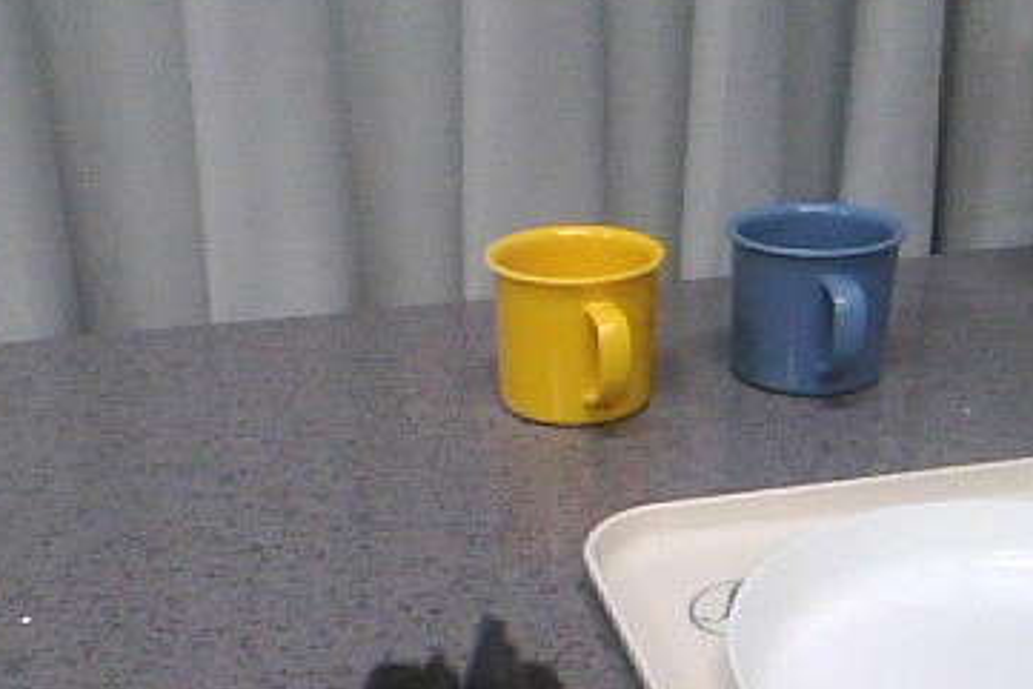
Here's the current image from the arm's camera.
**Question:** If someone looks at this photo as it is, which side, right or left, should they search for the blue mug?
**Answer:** right

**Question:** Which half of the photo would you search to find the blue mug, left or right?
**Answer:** right

